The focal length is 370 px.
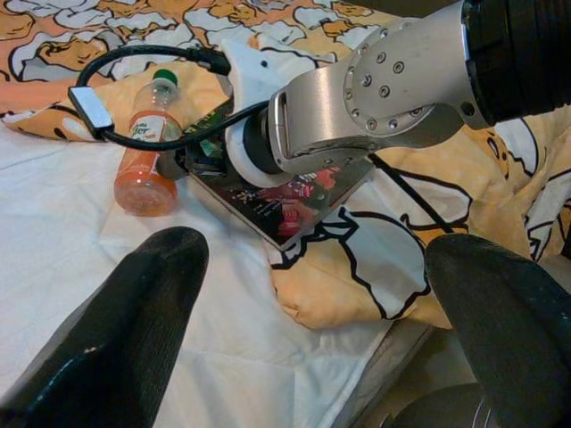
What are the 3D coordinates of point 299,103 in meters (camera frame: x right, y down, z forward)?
(0.006, -0.063, 0.204)

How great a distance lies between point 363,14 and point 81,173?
68.6 centimetres

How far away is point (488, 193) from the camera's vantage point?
405mm

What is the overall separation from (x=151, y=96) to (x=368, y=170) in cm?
24.4

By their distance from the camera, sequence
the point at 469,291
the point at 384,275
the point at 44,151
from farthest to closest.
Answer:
the point at 44,151 > the point at 384,275 > the point at 469,291

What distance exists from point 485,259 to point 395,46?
0.390ft

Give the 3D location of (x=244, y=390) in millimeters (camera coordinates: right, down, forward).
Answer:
(-32, 126, 261)

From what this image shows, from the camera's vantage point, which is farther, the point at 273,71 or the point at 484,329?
the point at 273,71

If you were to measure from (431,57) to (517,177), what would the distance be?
0.438 metres

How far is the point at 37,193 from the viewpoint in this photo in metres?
0.358

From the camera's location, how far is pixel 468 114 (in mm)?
155

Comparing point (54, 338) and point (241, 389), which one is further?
point (241, 389)

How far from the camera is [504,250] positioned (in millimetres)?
82

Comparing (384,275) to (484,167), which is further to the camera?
(484,167)

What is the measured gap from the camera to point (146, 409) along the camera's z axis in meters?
0.070

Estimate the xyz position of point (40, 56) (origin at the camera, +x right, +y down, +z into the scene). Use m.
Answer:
(-0.379, -0.244, 0.547)

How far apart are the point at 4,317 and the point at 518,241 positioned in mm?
525

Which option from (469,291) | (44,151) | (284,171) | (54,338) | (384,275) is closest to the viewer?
(54,338)

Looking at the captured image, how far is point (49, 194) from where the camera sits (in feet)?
1.174

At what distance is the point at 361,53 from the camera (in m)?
0.176

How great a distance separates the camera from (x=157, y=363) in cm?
7.2

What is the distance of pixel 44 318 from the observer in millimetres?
269

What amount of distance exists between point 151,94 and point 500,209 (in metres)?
0.412
